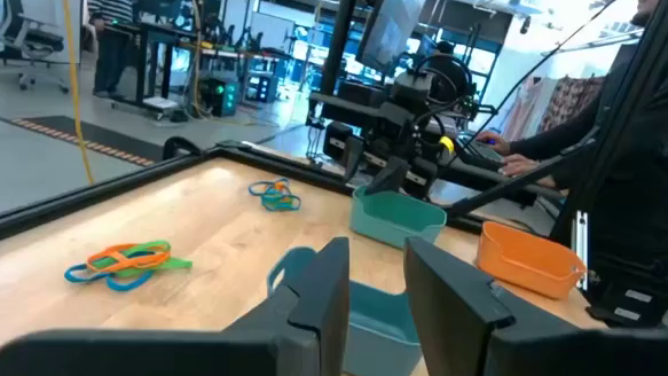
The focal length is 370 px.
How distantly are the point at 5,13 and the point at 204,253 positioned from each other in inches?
189.04

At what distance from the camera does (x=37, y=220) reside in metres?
0.414

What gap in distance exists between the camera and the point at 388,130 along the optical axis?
1.909ft

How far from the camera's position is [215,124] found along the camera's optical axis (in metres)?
4.109

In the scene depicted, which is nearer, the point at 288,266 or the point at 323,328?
the point at 323,328

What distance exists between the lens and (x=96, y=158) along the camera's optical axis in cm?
270.6

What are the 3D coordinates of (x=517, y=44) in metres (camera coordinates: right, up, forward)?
(2.137, 1.675, 4.281)

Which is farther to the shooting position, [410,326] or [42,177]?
[42,177]

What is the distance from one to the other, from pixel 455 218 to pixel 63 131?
132.94 inches

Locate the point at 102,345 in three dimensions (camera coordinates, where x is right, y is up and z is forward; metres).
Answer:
(-0.022, -0.015, 0.035)

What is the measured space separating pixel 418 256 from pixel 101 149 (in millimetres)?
3327

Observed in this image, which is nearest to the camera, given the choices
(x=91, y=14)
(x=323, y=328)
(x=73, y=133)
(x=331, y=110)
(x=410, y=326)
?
(x=323, y=328)

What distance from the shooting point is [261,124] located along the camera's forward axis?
4570 mm

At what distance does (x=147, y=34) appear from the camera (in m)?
3.687

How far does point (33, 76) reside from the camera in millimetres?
4036

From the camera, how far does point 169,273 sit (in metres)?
0.394

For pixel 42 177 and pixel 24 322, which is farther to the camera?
pixel 42 177

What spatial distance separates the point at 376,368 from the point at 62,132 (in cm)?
353.9

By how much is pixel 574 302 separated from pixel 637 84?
392mm

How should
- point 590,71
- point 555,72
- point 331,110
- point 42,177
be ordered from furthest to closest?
point 555,72
point 590,71
point 42,177
point 331,110

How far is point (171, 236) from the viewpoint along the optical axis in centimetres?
46.3

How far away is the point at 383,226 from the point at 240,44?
4.431 meters

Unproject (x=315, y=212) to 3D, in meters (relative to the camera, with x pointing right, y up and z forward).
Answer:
(-0.032, -0.043, 0.646)
